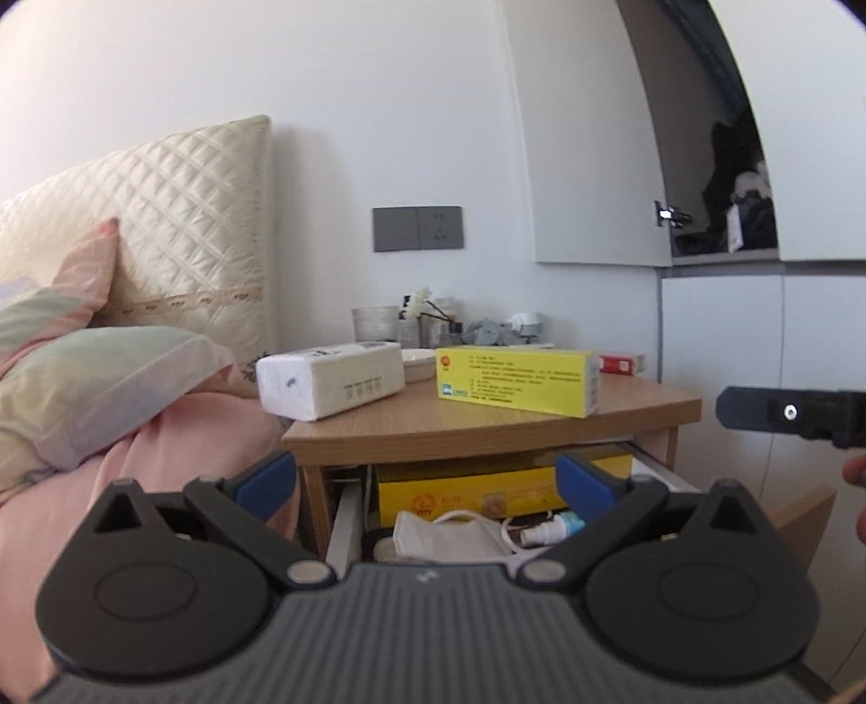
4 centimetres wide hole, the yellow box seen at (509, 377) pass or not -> Nope
